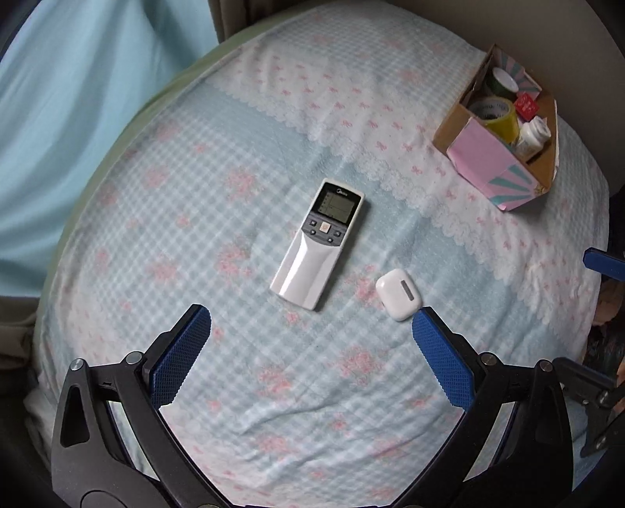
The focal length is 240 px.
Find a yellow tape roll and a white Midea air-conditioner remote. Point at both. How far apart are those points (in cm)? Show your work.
Yellow tape roll: pixel (495, 111), depth ≈ 26.4 cm
White Midea air-conditioner remote: pixel (304, 270), depth ≈ 27.1 cm
Offset in the image plane ≈ 38.9 cm
Depth offset = 27.1 - 26.4 = 0.7 cm
Total distance = √(offset in the image plane² + depth offset²) = √(38.9² + 0.7²) = 38.9 cm
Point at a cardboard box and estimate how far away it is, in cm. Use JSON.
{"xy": [480, 156], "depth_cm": 25.1}
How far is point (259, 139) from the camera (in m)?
0.329
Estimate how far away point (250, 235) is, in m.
0.297
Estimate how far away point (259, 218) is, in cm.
30.1
